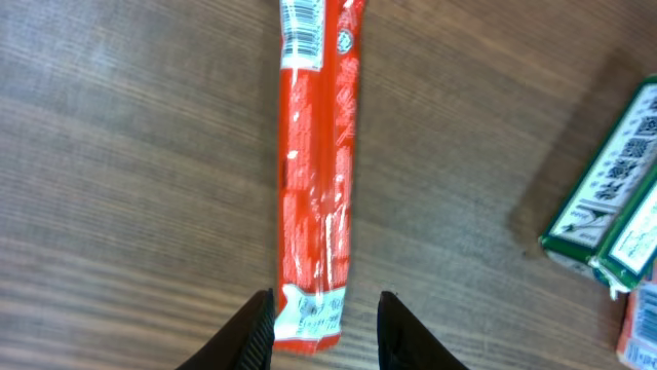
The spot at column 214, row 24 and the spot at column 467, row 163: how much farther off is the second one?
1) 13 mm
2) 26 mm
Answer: 2
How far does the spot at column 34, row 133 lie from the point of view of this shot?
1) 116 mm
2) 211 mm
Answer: 1
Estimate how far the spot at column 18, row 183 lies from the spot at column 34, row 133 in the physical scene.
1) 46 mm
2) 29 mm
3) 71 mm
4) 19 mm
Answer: 4
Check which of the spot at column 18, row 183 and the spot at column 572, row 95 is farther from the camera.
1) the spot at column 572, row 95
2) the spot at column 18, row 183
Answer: 1
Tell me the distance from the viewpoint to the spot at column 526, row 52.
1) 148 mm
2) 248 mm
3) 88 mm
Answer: 1
